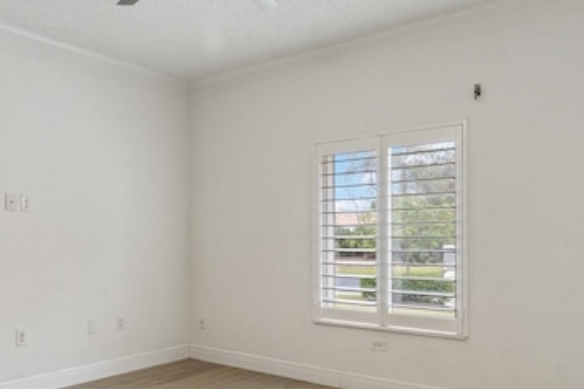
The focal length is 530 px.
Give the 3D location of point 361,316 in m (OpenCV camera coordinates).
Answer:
(0.54, 0.98, 4.25)

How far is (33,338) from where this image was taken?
3.87 m

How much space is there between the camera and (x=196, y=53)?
466cm

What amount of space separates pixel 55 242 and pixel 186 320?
5.61 ft

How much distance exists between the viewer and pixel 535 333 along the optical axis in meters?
3.59

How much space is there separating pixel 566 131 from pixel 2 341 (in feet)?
13.5

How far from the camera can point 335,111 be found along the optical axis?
15.0 ft

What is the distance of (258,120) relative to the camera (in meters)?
5.02

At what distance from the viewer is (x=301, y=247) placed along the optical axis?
465cm

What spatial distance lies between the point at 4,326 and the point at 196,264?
2046mm

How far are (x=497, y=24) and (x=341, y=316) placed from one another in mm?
2379

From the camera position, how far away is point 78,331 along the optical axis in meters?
4.21

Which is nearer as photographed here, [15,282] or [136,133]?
[15,282]

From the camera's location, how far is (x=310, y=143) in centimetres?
469

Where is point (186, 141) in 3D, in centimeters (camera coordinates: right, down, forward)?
(-111, -54, 549)

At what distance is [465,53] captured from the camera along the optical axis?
4.02 meters

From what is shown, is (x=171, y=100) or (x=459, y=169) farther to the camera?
(x=171, y=100)

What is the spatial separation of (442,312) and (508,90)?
157cm

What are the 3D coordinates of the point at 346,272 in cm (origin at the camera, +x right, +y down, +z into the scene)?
(43, 64, 435)

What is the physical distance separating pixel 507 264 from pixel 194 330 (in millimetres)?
3022

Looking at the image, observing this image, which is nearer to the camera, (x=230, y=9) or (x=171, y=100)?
(x=230, y=9)
